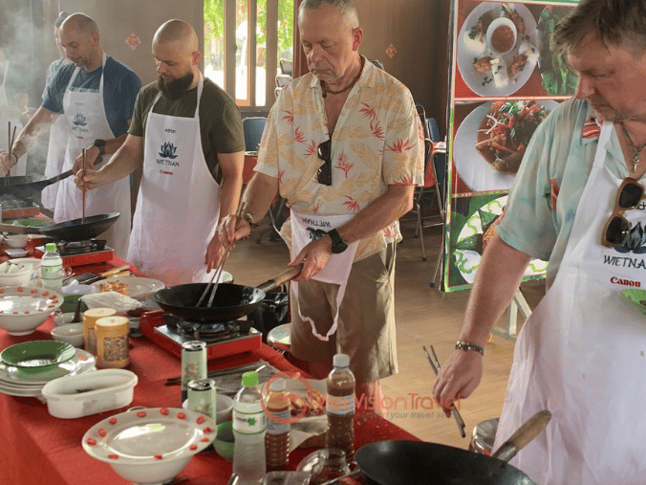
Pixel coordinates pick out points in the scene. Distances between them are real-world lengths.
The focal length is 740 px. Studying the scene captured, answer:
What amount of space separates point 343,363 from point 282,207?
5.67m

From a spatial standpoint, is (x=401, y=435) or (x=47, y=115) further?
(x=47, y=115)

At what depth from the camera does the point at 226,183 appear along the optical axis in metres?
3.49

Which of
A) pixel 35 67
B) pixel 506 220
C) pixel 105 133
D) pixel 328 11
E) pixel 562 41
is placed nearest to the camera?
pixel 562 41

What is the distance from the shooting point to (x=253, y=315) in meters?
3.48

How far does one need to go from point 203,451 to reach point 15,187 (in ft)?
9.40

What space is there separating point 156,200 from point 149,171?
144 mm

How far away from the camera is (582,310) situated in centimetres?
166

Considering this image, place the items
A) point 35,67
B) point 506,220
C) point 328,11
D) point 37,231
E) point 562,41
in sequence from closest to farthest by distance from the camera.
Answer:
1. point 562,41
2. point 506,220
3. point 328,11
4. point 37,231
5. point 35,67

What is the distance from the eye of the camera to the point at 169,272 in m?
3.70

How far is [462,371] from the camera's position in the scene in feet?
5.64

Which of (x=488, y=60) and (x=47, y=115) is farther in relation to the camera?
(x=47, y=115)

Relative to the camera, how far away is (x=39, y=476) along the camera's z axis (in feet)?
5.33

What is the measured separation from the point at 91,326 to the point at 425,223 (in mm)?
6863

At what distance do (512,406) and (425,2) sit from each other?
9456 millimetres

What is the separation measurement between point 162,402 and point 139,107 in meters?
2.19

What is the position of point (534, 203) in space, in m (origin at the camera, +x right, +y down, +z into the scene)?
(0.51, -0.09, 1.79)

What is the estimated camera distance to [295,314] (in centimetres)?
285

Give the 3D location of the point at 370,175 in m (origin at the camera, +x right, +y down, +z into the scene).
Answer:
(0.16, -0.23, 2.57)

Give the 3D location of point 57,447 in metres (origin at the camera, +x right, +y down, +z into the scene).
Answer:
(-0.57, 0.44, 1.62)

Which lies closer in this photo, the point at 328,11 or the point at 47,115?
the point at 328,11

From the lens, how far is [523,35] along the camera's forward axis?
3.81 metres

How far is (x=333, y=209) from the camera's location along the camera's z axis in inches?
103
